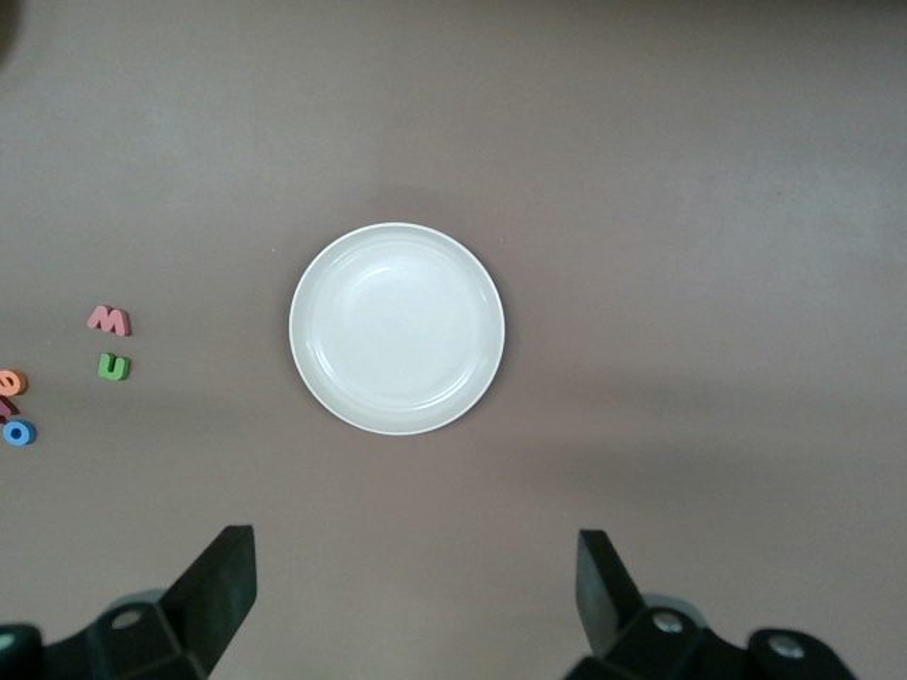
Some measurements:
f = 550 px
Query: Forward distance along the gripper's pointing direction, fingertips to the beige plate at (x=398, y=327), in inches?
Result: ~15 in.
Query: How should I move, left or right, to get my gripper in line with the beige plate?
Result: Left.
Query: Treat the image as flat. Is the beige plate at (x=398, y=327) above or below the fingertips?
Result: Above.
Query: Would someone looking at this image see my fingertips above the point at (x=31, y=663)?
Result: Yes.
